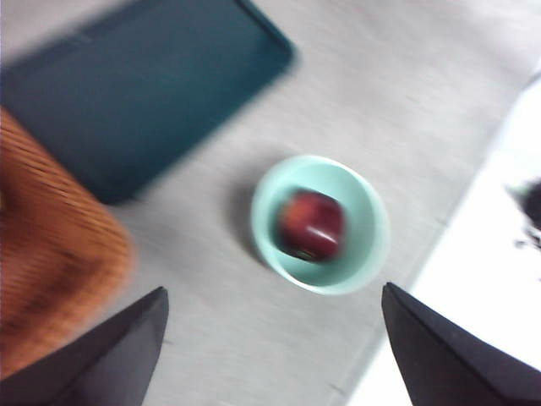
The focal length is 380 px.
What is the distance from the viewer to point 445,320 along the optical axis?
0.095 m

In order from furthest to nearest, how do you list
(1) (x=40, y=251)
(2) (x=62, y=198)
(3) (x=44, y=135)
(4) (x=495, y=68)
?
(4) (x=495, y=68) → (3) (x=44, y=135) → (1) (x=40, y=251) → (2) (x=62, y=198)

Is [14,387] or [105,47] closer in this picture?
[14,387]

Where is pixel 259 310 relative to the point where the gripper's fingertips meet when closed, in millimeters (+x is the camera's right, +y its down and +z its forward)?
(-17, 66, 221)

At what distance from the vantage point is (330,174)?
0.369 meters

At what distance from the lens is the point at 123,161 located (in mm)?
342

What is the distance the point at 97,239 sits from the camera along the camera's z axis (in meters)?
0.269

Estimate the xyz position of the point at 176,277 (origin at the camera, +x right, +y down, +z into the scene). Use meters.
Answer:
(-0.086, 0.063, 0.329)

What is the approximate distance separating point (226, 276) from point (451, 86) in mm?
392

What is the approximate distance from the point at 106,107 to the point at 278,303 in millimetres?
238

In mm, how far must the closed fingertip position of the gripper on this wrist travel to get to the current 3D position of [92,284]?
190

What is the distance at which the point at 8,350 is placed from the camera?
0.797 ft

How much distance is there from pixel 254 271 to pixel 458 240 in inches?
9.57

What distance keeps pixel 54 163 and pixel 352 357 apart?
29.7 cm

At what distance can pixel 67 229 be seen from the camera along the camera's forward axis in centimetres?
28.1

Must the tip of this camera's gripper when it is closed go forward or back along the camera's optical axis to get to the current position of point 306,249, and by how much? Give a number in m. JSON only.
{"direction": "forward", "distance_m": 0.220}

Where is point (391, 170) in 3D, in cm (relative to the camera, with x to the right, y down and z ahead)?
(13.1, -3.8, 43.9)

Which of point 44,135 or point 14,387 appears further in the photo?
point 44,135

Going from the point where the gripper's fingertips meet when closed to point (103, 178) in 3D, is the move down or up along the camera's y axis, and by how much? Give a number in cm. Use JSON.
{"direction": "up", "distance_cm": 5.2}

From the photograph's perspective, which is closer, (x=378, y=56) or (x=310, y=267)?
(x=310, y=267)

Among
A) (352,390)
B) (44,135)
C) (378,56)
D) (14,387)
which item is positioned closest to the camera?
(14,387)

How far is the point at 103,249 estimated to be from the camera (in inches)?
10.56

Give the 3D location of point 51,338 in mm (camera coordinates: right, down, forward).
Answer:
(-139, 83, 237)

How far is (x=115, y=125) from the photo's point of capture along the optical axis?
34.9cm

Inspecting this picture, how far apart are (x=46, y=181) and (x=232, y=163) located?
16.2cm

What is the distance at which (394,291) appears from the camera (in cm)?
11.2

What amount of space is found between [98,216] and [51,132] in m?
0.120
